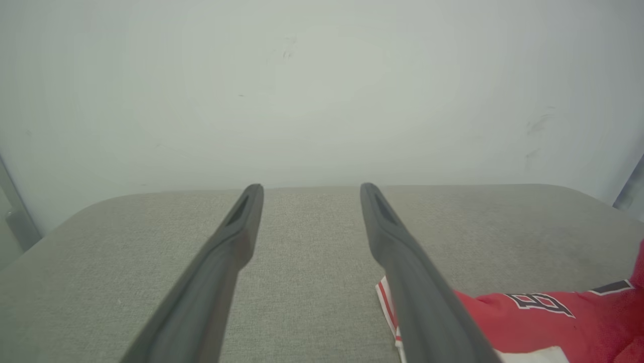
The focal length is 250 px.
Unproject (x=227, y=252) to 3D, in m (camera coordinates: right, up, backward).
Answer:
(-0.026, -0.022, -0.069)

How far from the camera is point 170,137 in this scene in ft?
1.97

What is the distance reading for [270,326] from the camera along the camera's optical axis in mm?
237

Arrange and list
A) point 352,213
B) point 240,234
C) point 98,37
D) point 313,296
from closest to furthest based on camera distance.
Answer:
point 240,234 < point 313,296 < point 352,213 < point 98,37

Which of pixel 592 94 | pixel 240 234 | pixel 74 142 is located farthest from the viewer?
pixel 592 94

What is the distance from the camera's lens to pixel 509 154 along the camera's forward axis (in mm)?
738

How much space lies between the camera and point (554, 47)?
2.028 feet

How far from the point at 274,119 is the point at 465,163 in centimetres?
56.8

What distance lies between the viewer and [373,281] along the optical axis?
0.29m

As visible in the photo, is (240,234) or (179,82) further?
(179,82)

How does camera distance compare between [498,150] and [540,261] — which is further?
[498,150]

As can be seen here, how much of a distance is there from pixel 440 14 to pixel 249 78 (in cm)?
46.1

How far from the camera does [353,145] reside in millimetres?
664

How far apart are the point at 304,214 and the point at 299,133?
27.7cm

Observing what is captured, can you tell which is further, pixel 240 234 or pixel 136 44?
pixel 136 44

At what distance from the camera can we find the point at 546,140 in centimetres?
73.5

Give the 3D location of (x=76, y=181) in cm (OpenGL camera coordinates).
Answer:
(-63.1, -2.2, -62.0)

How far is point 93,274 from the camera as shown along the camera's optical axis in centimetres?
29.0

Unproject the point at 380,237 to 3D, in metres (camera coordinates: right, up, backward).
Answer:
(0.020, -0.021, -0.081)

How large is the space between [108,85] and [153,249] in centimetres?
43.8

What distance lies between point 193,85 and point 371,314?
0.57 meters

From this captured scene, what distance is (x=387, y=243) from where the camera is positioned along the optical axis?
0.08 metres

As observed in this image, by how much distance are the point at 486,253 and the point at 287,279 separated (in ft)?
0.90
